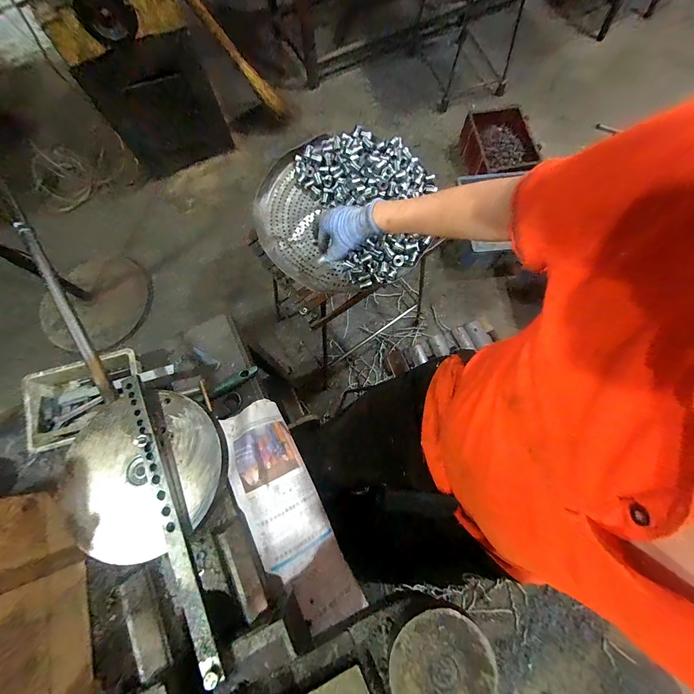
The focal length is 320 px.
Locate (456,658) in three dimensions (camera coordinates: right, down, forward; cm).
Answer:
(10.3, 29.3, 29.6)

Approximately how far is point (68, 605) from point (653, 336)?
0.709 meters

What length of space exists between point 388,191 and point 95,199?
5.149ft

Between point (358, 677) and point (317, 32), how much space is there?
96.67 inches

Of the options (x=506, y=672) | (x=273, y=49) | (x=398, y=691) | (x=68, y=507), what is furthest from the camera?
(x=273, y=49)

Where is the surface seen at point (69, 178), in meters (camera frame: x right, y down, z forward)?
(-1.254, -0.760, 1.424)

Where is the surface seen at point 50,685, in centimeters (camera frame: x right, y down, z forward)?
(-36.1, 41.2, 38.4)

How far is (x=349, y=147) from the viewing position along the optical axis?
688 millimetres

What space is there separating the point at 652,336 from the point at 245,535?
1.411 ft

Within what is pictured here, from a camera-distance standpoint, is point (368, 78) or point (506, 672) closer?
point (506, 672)

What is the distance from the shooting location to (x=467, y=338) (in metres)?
0.675

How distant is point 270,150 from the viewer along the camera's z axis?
1644 mm

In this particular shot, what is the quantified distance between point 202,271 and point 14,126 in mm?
916

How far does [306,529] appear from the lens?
1.535ft

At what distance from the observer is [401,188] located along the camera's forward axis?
24.67 inches

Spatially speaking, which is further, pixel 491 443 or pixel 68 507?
pixel 68 507

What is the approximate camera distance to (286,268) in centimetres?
63.9

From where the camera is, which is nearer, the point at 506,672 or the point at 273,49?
the point at 506,672

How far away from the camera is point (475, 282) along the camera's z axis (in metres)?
1.357

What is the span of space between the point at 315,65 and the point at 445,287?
1.533 m

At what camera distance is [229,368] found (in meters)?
0.554

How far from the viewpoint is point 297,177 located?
2.346 ft

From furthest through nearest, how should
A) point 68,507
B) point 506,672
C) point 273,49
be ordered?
point 273,49 > point 506,672 > point 68,507
